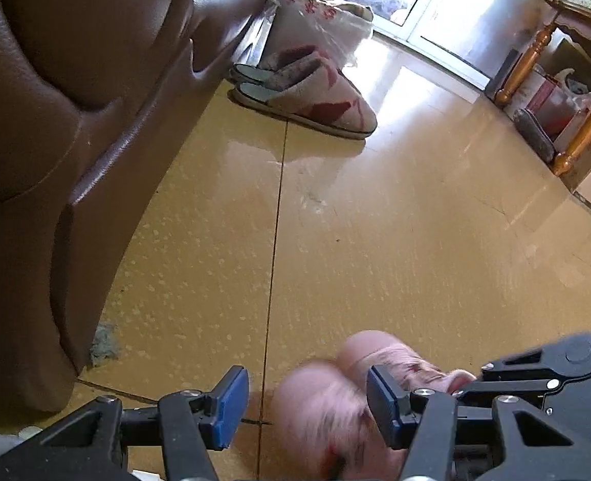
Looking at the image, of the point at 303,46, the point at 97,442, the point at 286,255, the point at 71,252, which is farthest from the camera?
the point at 303,46

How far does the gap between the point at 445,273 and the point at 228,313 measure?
0.297m

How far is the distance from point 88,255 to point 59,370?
66 mm

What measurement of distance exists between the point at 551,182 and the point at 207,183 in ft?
4.343

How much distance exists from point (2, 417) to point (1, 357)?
91 mm

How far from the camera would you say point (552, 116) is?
147.7 cm

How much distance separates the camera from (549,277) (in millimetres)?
616

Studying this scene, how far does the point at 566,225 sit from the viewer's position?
913mm

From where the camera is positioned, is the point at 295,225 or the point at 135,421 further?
the point at 295,225

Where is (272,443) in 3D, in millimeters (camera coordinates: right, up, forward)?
(-17, -141, 242)

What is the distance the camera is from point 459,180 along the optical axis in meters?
0.715

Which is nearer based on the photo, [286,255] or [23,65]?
[23,65]

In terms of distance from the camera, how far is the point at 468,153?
88.0 centimetres

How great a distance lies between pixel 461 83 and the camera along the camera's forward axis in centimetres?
172.4

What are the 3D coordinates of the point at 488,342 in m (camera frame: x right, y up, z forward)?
(0.232, -0.118, 0.408)

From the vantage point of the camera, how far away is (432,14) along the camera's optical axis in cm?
169.2

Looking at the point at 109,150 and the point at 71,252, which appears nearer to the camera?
the point at 71,252

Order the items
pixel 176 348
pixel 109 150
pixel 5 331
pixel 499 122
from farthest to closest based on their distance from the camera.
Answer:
pixel 499 122 → pixel 176 348 → pixel 109 150 → pixel 5 331

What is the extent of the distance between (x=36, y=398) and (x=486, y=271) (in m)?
0.555

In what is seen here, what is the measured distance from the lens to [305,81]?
0.560m

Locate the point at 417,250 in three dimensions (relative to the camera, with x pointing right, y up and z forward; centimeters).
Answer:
(15.7, -1.1, 47.8)

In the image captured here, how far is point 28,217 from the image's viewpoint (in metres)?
0.111

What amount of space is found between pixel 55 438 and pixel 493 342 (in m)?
0.461
